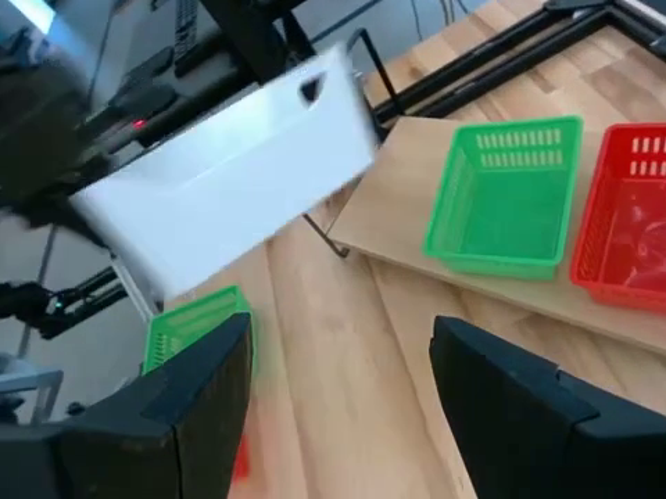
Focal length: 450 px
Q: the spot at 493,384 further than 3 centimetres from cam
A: Yes.
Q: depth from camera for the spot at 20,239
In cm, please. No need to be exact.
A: 311 centimetres.
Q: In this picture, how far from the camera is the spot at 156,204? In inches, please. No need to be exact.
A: The spot at 156,204 sits about 10 inches away.
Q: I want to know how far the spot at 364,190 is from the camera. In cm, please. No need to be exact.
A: Estimated at 56 centimetres.
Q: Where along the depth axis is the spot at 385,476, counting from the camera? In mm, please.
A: 421 millimetres, roughly.
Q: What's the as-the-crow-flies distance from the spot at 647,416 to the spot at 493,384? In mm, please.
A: Looks like 22 millimetres.
